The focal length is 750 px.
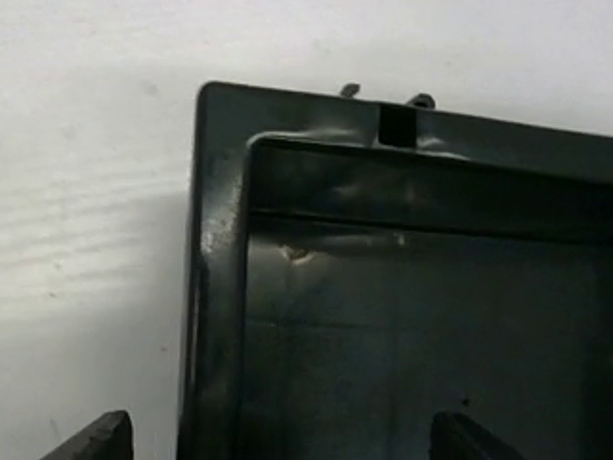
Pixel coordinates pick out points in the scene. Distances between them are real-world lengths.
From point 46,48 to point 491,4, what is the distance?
4.76 inches

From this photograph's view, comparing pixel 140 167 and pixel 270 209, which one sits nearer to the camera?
pixel 270 209

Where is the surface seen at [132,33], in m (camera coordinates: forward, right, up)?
(0.197, -0.044, 0.049)

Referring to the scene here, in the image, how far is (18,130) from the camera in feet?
0.617

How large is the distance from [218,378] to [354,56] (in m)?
0.123

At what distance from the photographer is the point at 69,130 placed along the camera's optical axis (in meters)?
0.191

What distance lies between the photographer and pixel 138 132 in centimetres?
19.5

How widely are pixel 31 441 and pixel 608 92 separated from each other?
18.8 cm

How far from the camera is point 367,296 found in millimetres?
195

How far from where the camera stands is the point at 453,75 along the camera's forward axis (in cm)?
21.5

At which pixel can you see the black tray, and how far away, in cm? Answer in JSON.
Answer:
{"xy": [209, 428], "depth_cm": 10.9}

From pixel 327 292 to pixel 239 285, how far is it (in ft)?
0.257

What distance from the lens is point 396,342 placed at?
19.7 centimetres

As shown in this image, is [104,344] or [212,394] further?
[104,344]

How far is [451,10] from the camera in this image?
0.217 metres

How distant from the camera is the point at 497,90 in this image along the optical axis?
0.716ft

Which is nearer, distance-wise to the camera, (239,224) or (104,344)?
(239,224)

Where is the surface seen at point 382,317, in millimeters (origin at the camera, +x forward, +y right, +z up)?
(196, 20, -23)
